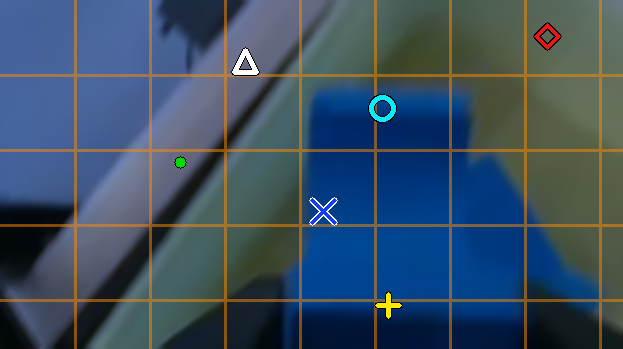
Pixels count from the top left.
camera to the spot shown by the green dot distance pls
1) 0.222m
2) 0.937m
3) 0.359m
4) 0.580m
1
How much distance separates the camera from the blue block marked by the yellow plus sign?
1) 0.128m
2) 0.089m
2
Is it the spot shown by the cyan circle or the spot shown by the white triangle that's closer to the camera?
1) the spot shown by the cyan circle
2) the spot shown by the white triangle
1
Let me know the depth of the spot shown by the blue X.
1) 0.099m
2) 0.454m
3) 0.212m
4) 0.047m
1
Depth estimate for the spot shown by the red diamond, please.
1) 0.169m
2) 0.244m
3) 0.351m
1
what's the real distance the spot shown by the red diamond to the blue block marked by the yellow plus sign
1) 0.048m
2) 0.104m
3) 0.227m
2
